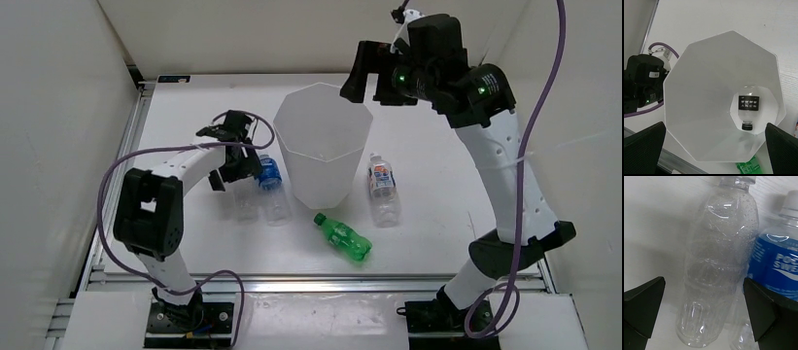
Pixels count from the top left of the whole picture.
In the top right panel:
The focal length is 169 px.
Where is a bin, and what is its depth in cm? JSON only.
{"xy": [696, 112], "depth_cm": 39.0}
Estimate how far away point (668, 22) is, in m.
0.710
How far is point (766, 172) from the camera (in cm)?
50.0
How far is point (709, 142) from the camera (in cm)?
34.9
